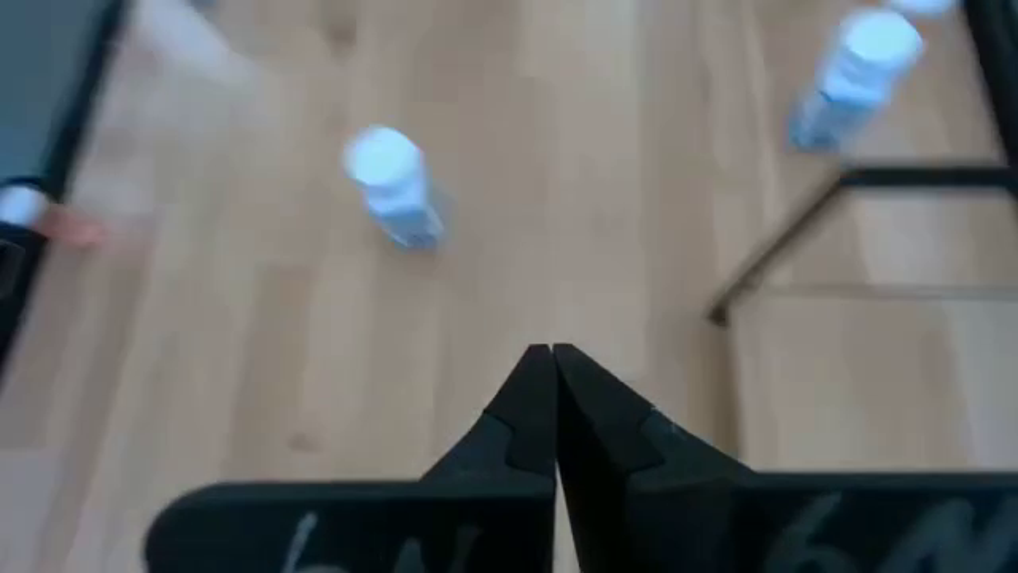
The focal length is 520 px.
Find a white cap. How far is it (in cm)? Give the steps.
Position in the image: (384, 158)
Opposite edges: (360, 185), (406, 138)
Span in the image = sqrt((406 - 360)^2 + (185 - 138)^2) = 66 px
Actual span ≈ 3.9 cm
Distance = focal length * actual span / span in the image = 520 * 3.9 / 66 = 30.7 cm
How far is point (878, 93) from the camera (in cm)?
30.4
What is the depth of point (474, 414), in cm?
33.4
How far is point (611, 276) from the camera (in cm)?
35.3
